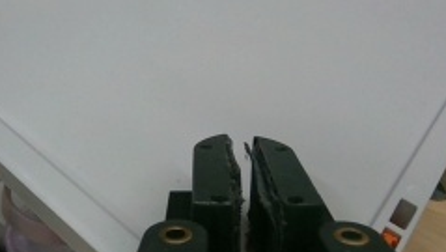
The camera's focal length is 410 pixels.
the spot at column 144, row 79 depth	14.4 cm
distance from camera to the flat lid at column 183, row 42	16.2 cm
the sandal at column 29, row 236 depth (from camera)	23.6 cm
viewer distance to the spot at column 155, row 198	10.9 cm
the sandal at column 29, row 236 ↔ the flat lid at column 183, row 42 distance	16.1 cm
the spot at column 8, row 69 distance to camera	14.0 cm
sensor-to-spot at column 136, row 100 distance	13.6 cm
